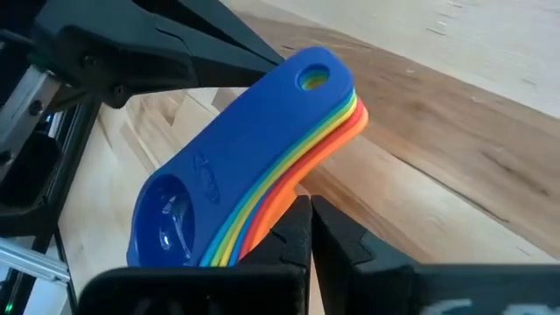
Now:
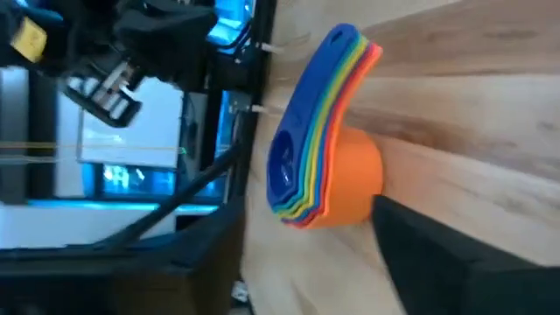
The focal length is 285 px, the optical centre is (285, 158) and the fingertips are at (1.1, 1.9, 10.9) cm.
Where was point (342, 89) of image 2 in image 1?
[297, 162]
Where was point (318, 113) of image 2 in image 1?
[251, 190]
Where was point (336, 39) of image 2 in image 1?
[312, 80]
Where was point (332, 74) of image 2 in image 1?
[297, 142]
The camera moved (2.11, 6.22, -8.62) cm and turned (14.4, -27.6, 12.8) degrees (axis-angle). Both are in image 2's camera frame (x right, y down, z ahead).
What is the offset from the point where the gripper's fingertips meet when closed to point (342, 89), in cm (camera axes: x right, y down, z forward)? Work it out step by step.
Same point in image 1: (297, 162)
Lens distortion: small
Without the rotation = (297, 162) rotated by (-14.4, 27.6, -12.8) degrees = (463, 222)
Parallax in y = 222 − 89 = 133 px
Pixels from centre = 222 − 158 = 64 px
Depth = (focal length × move down − pixels from centre × move ahead) ÷ parallax = (285 × 6.22 − 64 × (-8.62)) ÷ 133 = (1772.7 − (-551.68)) ÷ 133 = 2324.38 ÷ 133 = 17.5 cm
Right of the camera = (x − centre x) × depth ÷ focal length = (342 − 285) × 17.5 ÷ 285 = 3.5 cm
Down from the camera = (y − centre y) × depth ÷ focal length = (89 − 158) × 17.5 ÷ 285 = -4.2 cm
Offset = (right, down, depth) − fingertips = (3.5, -4.2, 17.5) − (1.1, 1.9, 10.9) = (2.4, -6.1, 6.6) cm
Would closing now pinch that exact spot? no
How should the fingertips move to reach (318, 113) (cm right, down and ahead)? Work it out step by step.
Same point in image 1: (251, 190)
Lens distortion: small
Without the rotation = (251, 190) rotated by (-14.4, 27.6, -12.8) degrees = (414, 263)
Parallax in y = 263 − 113 = 150 px
Pixels from centre = 263 − 158 = 105 px
Depth = (focal length × move down − pixels from centre × move ahead) ÷ parallax = (285 × 6.22 − 105 × (-8.62)) ÷ 150 = (1772.7 − (-905.1)) ÷ 150 = 2677.8 ÷ 150 = 17.9 cm
Right of the camera = (x − centre x) × depth ÷ focal length = (318 − 285) × 17.9 ÷ 285 = 2.1 cm
Down from the camera = (y − centre y) × depth ÷ focal length = (113 − 158) × 17.9 ÷ 285 = -2.8 cm
Offset = (right, down, depth) − fingertips = (2.1, -2.8, 17.9) − (1.1, 1.9, 10.9) = (1.0, -4.7, 7.0) cm
Would closing now pinch that exact spot? no
